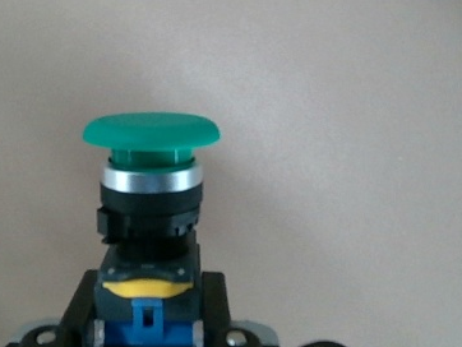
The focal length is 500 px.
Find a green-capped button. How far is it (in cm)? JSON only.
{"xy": [148, 140], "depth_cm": 13.3}
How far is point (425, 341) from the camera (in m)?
0.35
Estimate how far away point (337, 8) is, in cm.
34.2
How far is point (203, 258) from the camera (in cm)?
35.2
